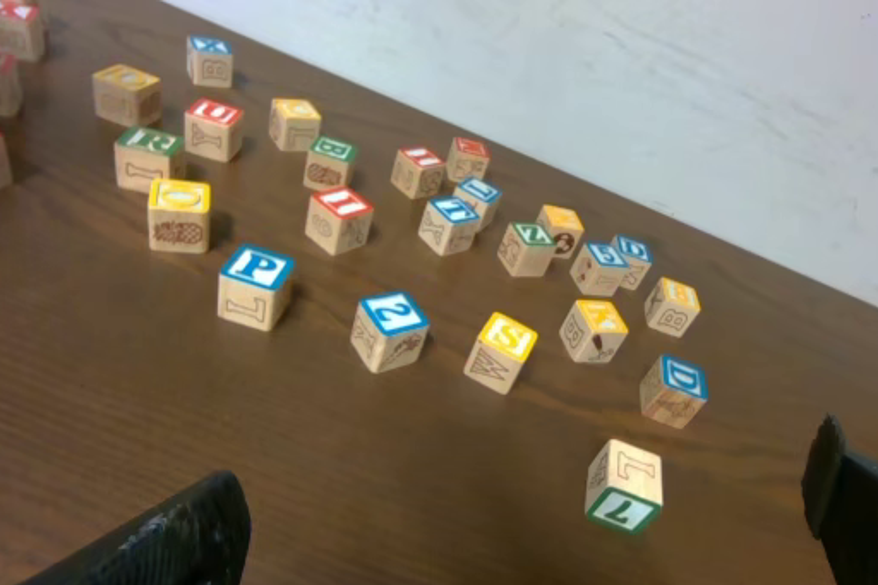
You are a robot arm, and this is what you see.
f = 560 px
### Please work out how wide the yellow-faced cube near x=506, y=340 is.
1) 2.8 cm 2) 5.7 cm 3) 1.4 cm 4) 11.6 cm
1

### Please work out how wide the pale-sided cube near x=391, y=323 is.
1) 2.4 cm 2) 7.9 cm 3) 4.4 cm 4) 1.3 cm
3

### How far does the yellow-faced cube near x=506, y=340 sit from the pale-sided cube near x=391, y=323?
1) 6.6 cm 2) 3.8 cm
1

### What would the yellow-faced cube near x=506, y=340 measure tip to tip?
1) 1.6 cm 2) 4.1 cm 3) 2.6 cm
2

